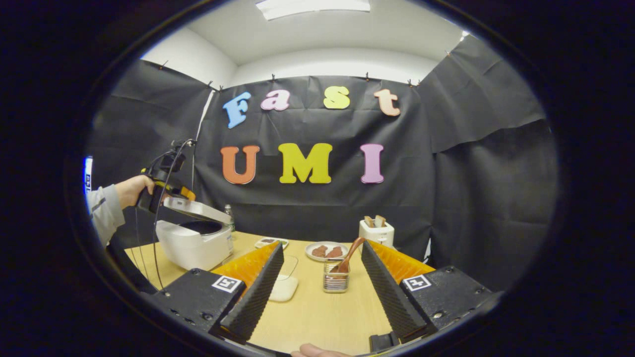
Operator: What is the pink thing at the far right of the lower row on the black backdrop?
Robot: The letter I
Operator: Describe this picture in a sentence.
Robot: A gripper points at a wooden table holding a few kitchen items, with black curtains and colourful letters behind it and a person's hand holding another device on the left.
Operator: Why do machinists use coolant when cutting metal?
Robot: It carries away heat and reduces friction, so the cutting tool lasts longer.
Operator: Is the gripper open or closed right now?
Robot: Open
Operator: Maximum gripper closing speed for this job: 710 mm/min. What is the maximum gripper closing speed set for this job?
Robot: 710 mm/min
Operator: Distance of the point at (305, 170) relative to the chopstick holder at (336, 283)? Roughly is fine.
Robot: 841 millimeters
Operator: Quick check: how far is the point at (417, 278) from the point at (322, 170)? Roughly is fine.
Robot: 1027 millimeters
